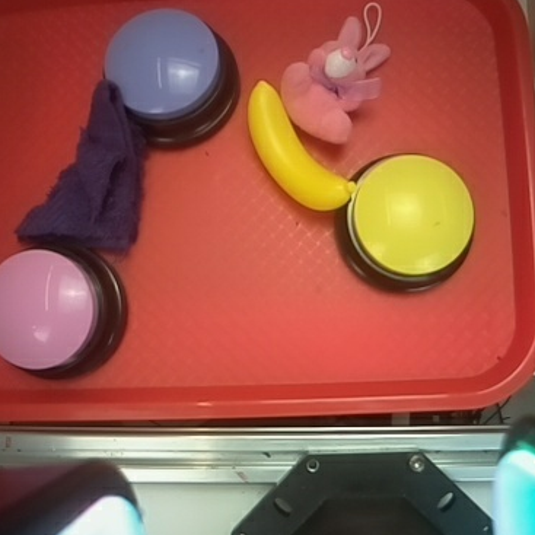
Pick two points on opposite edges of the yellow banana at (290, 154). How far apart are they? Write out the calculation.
True span ≈ 8.2 cm
Endpoints: (248, 104), (336, 209)
Apparent span = √((336 − 248)² + (209 − 104)²) = 137 px
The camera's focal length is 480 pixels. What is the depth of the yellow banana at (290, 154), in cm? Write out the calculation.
Depth = focal length × true span / apparent span = 480 × 8.2 / 137 = 28.7 cm
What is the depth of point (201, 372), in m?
0.301
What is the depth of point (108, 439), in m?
0.290
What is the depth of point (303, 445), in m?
0.288
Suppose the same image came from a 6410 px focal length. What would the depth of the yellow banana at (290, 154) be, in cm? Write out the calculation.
Depth = focal length × true span / apparent span = 6410 × 8.2 / 137 = 383.7 cm
